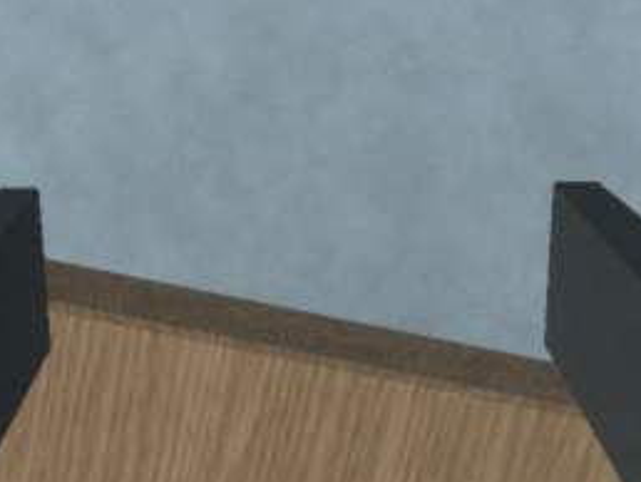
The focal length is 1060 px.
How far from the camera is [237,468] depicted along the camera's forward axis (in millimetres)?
282

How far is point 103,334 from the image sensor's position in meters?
0.269

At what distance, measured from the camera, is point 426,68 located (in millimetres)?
933

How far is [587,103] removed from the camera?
3.103ft
